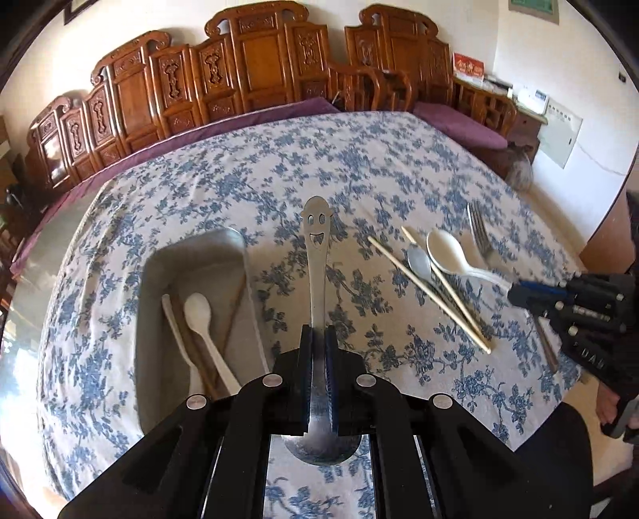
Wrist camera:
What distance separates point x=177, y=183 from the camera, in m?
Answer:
Point x=177, y=183 sits about 0.422 meters away.
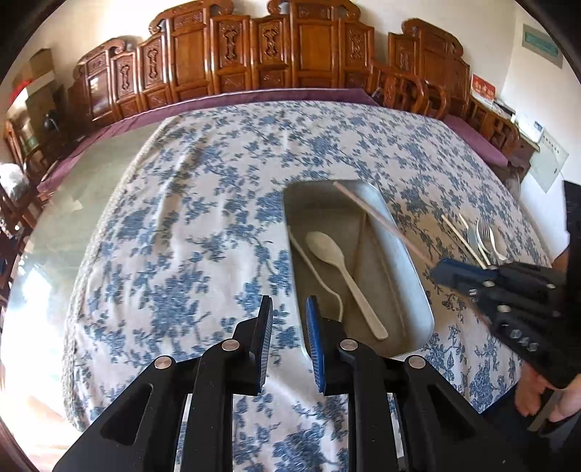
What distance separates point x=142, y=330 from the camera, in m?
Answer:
Point x=142, y=330 sits about 0.205 meters away.
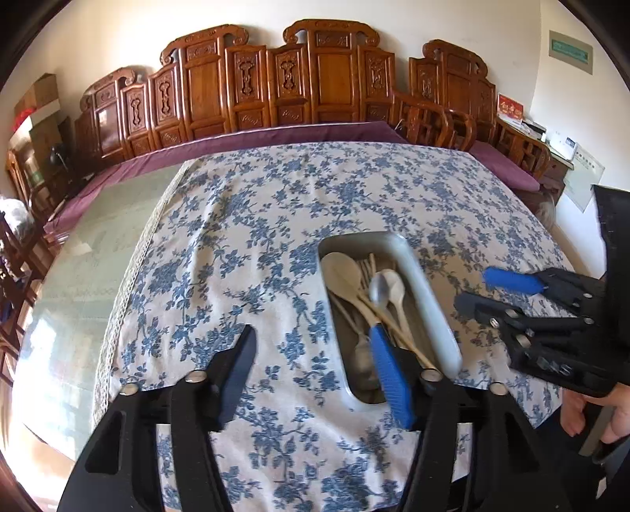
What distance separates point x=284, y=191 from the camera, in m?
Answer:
Point x=284, y=191 sits about 0.480 meters away.
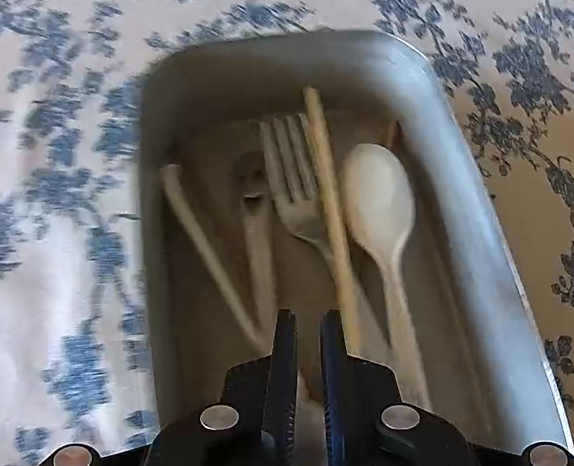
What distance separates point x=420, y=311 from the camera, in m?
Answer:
Point x=420, y=311 sits about 0.196 meters away.
